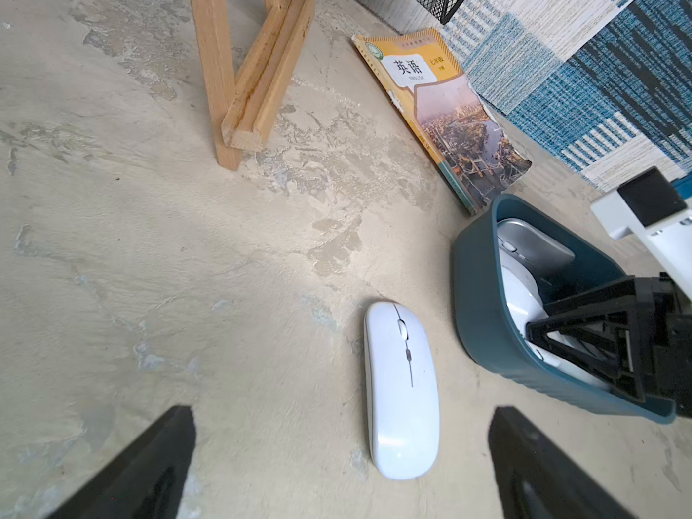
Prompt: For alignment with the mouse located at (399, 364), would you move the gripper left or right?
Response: Right

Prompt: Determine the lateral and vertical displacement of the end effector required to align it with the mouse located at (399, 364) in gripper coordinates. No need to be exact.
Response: 1 in to the right, 4 in down

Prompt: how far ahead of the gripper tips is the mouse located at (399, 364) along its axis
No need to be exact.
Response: Roughly 4 in

